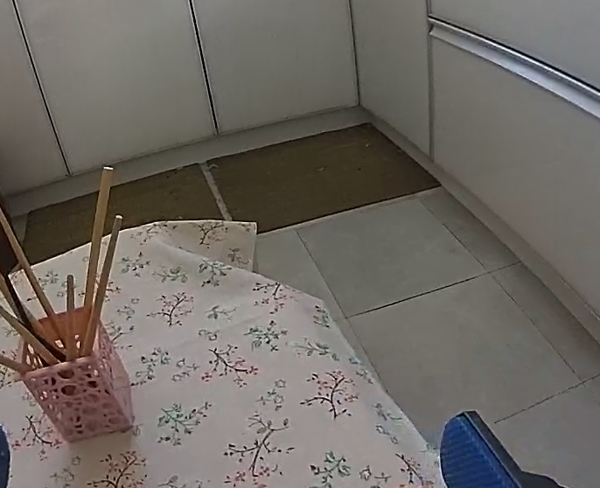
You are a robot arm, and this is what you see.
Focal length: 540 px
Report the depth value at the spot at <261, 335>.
54.4 cm.

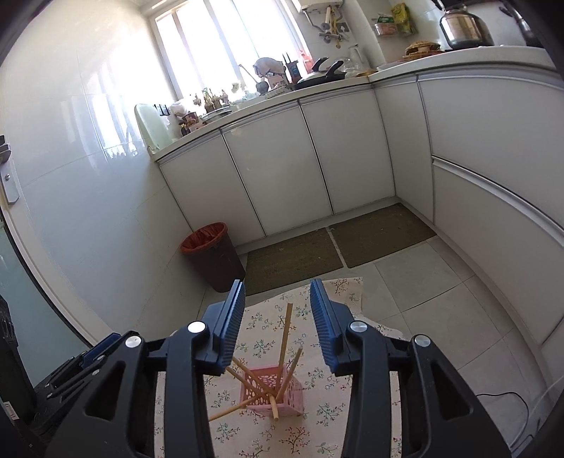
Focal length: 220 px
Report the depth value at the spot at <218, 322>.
8.3 cm.

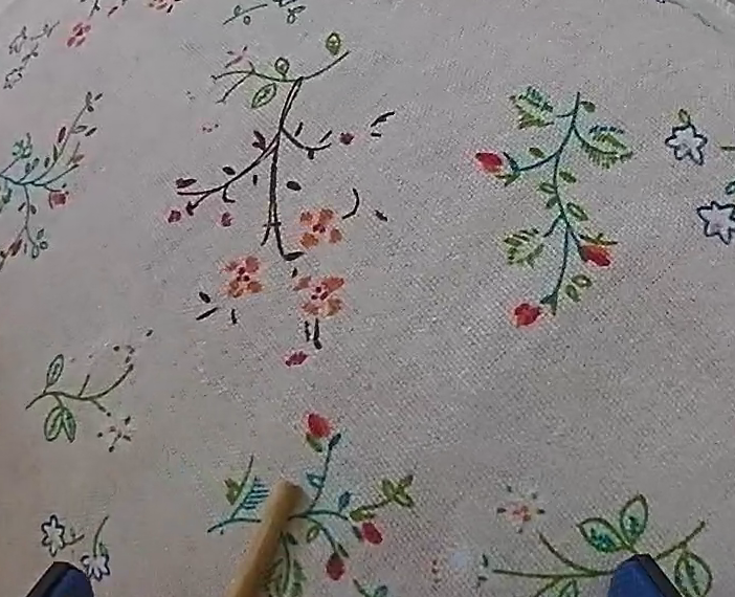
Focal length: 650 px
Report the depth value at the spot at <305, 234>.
14.2 cm.

